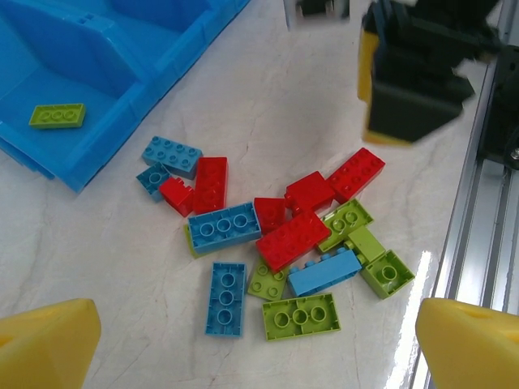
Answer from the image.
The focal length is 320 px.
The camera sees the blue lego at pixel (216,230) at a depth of 29.4cm.
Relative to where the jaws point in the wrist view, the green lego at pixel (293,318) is 14.2cm down.
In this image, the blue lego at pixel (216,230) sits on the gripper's left.
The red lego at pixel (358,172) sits 27.7cm from the gripper's fingertips.
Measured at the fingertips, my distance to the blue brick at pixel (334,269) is 20.2cm.
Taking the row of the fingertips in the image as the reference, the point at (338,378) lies below it.
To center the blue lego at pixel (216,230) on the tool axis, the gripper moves 3.5cm to the left and 8.6cm down.
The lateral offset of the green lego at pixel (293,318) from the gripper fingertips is 3.2cm to the right.
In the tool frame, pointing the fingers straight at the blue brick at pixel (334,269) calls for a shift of 7.0cm to the right and 10.9cm down.
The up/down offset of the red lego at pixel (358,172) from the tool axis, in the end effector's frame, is 5.4cm down.
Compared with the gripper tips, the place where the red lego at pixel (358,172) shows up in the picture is higher.
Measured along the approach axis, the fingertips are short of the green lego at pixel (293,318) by 13.1cm.
